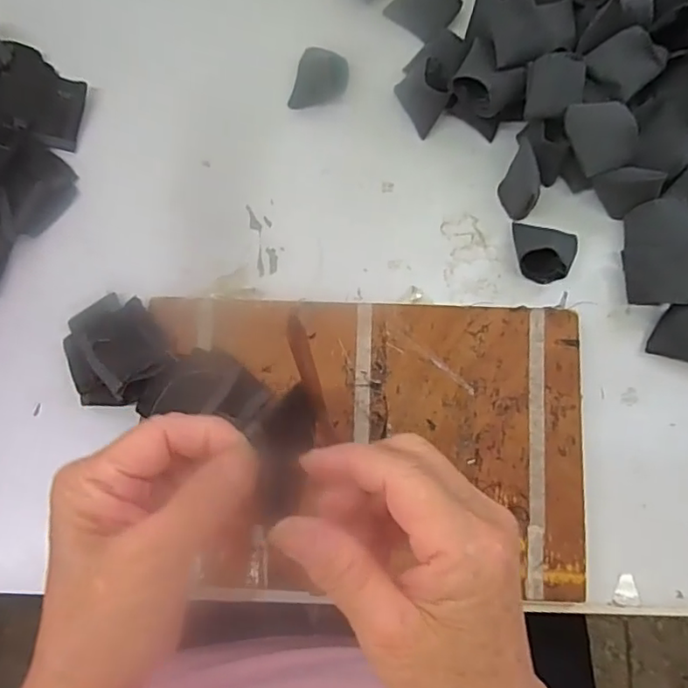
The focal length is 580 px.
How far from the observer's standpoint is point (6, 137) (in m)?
0.392

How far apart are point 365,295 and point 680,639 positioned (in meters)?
1.032

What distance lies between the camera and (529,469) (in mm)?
347

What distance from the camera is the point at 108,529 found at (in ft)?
0.649

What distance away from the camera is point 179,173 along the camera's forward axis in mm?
410

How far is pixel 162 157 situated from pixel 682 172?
1.132ft

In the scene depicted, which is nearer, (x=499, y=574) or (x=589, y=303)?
(x=499, y=574)

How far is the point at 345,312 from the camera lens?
37.0cm

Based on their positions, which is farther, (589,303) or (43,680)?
(589,303)

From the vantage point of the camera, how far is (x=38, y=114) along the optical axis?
0.405m

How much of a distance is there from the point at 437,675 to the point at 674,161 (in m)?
0.353

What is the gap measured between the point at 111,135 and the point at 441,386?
289 millimetres

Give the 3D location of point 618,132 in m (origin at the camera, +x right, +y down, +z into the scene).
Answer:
(0.165, -0.125, 0.364)

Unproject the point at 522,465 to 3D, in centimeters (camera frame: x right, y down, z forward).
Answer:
(10.8, 7.5, 34.7)

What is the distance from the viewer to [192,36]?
450 mm

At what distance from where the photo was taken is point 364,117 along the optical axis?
1.378 feet

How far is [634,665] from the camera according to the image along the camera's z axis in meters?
1.000

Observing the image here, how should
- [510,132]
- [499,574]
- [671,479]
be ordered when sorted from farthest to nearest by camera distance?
[510,132] > [671,479] > [499,574]

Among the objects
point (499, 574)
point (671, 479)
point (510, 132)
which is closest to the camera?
point (499, 574)

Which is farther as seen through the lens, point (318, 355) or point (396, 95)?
point (396, 95)

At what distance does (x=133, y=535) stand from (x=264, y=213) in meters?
0.260

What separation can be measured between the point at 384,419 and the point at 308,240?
0.436 feet

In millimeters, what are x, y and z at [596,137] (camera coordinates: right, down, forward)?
(152, -123, 366)
